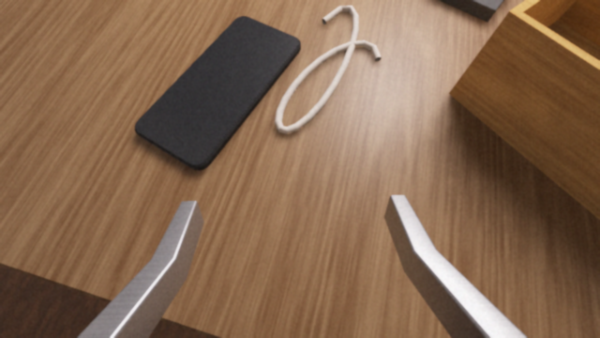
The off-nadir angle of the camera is 23°.
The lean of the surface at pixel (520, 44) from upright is 0°.
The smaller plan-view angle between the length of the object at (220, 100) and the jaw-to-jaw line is 57°.
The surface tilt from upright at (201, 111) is 90°.
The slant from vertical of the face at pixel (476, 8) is 1°.
